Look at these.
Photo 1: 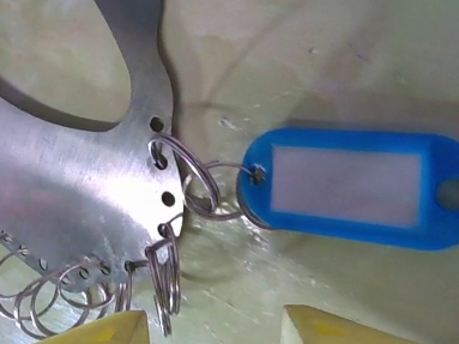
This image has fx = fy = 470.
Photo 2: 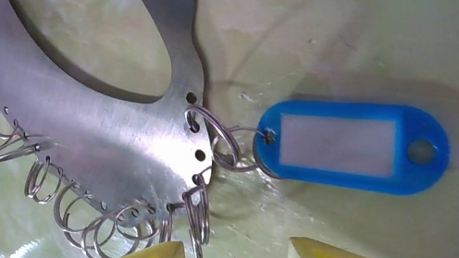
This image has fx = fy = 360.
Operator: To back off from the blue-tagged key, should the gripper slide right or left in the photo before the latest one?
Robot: left
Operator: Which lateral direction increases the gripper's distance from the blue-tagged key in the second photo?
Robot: left
